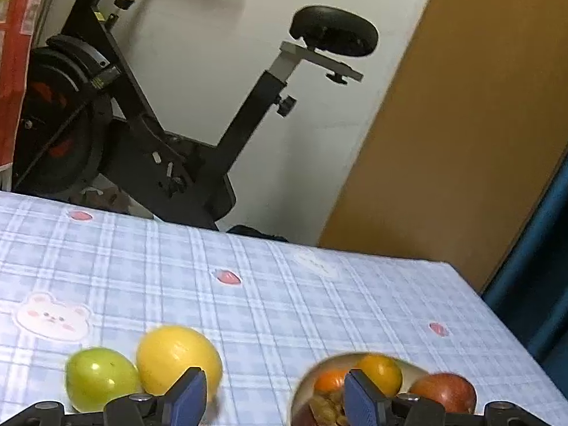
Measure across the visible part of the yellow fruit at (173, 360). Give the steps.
Physical span ≈ 5.8 cm
Opposite edges: (135, 357), (222, 366)
Span in the image = √((222 - 135)² + (366 - 357)²) = 87 px
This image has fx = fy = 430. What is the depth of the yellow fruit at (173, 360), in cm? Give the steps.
Distance = focal length · physical span / span in the image = 430 · 5.8 / 87 = 28.7 cm
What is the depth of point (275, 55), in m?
1.18
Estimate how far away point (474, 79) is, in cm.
56.2
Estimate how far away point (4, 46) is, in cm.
78.8
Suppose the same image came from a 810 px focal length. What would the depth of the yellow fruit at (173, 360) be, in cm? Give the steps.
Distance = focal length · physical span / span in the image = 810 · 5.8 / 87 = 54.0 cm
